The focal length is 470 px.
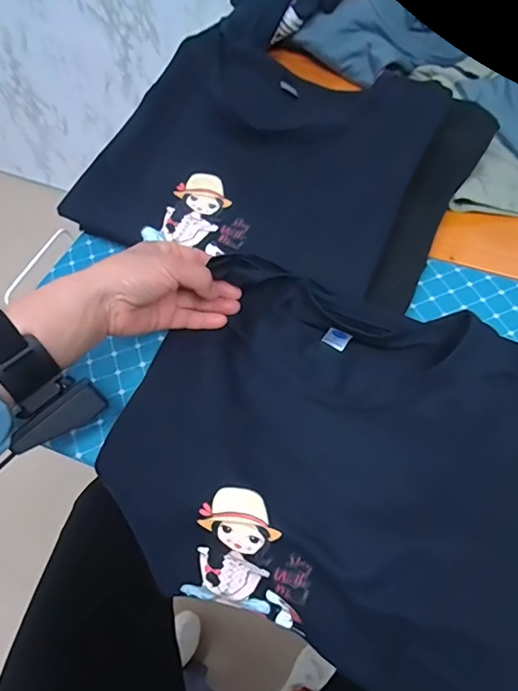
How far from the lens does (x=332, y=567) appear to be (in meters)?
0.30

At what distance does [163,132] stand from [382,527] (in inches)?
16.79

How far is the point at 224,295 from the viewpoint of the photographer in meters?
0.42

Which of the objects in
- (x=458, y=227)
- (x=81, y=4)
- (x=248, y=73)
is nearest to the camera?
(x=458, y=227)

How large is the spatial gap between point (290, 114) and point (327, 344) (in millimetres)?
276

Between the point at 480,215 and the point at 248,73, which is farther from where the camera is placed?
the point at 248,73

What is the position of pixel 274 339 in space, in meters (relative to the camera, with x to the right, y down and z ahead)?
(0.013, -0.005, 0.398)

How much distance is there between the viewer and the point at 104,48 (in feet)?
3.84

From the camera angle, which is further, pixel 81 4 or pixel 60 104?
pixel 60 104

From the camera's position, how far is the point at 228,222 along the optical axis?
0.46 metres

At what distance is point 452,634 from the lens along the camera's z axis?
0.927 ft

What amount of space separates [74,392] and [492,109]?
0.59 m

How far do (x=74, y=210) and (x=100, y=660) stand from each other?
470 millimetres

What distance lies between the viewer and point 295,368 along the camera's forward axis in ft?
1.25

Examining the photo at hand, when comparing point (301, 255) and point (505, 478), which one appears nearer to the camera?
point (505, 478)

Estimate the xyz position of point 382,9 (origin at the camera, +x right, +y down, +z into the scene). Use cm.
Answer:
(16.5, -45.0, 62.9)

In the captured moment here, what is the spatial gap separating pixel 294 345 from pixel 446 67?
47.7cm

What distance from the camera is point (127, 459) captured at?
0.34 meters

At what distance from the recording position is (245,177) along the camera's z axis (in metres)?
0.48

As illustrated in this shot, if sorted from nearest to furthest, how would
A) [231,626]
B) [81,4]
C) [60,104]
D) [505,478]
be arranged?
[505,478] < [231,626] < [81,4] < [60,104]

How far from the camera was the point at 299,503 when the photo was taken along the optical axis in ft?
1.06

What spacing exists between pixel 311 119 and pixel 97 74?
1.01 metres

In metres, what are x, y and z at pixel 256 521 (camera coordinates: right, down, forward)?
(-0.002, 0.118, 0.315)
